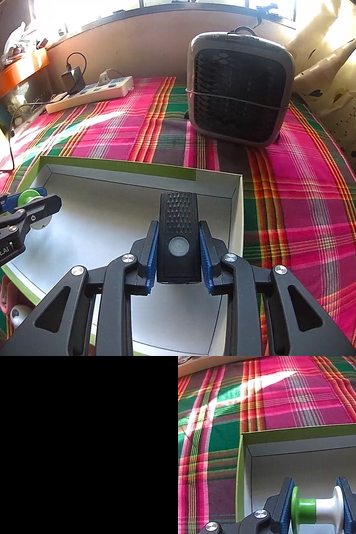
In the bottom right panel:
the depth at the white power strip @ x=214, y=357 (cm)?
about 27.7 centimeters
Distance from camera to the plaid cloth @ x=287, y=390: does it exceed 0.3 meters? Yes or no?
no
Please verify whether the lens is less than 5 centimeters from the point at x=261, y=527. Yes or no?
no
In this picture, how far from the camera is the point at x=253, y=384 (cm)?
about 23.3 centimeters
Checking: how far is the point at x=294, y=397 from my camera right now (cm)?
about 20.5 centimeters
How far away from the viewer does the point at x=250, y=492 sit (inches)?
about 5.4 inches
